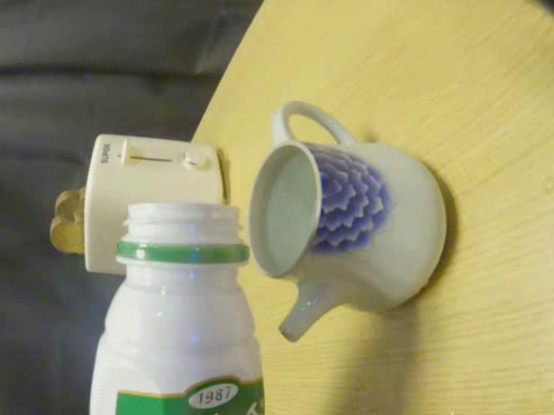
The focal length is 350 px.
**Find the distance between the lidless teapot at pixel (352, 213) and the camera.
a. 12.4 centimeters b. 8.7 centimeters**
a

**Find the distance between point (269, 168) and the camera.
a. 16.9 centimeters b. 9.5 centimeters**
a

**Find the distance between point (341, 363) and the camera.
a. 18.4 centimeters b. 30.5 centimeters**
a

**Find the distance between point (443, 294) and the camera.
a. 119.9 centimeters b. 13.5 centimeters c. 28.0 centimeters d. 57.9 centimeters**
b

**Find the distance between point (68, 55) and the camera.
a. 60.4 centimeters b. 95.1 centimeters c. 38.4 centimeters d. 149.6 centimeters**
a

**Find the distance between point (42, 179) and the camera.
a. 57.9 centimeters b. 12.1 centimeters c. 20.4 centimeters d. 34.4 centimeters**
a

